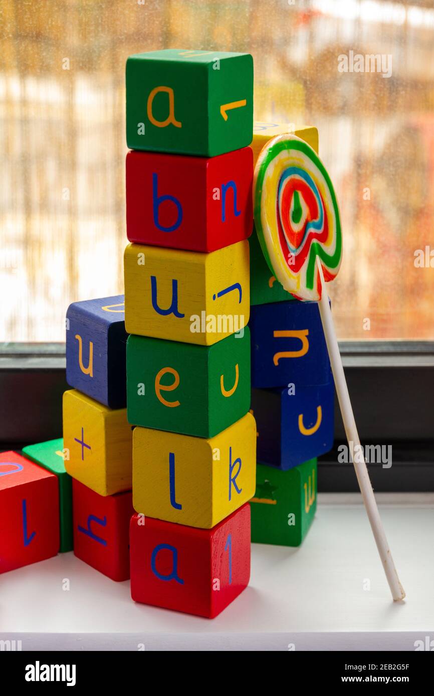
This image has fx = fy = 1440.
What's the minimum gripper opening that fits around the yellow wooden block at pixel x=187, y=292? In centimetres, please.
3.4 cm
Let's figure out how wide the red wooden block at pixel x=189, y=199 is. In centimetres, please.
3.4 cm
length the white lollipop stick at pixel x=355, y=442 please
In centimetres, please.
13.9 cm
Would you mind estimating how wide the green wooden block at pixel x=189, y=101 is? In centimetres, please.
3.7 cm
